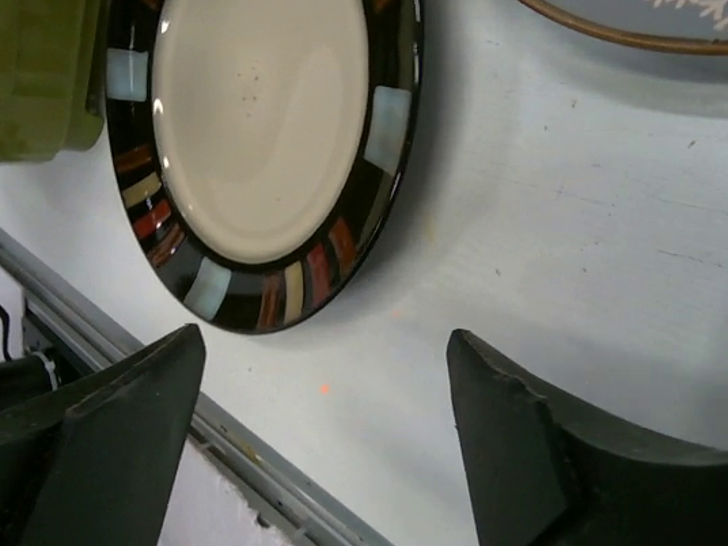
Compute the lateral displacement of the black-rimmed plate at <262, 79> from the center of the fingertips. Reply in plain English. Best guess: 3.4 cm left.
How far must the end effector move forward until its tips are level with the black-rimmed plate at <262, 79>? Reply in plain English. That'd be 14.9 cm.
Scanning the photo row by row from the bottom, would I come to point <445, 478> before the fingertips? Yes.
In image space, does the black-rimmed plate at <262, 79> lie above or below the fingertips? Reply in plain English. In the image, the black-rimmed plate at <262, 79> is above the fingertips.
